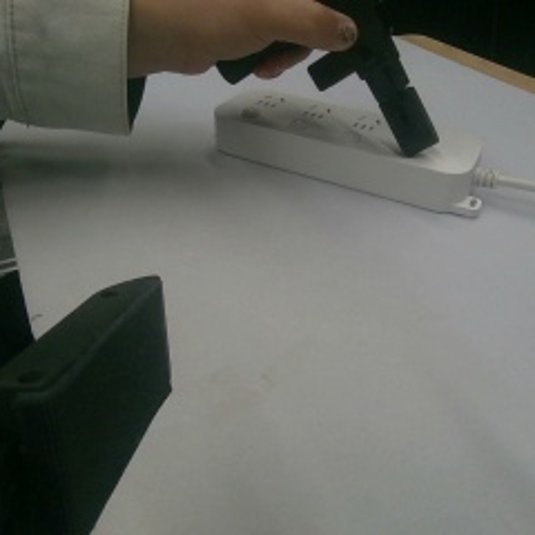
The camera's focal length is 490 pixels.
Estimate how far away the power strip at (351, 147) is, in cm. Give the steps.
Actual size ~ 19.7 cm
Endpoints: (217, 111), (471, 180)
Size in pixels = sqrt((471 - 217)**2 + (180 - 111)**2) = 263 px
Distance from the camera = focal length * actual size / size in pixels = 490 * 19.7 / 263 = 36.7 cm
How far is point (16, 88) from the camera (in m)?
0.288
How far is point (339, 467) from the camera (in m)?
0.187
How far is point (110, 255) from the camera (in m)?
0.282
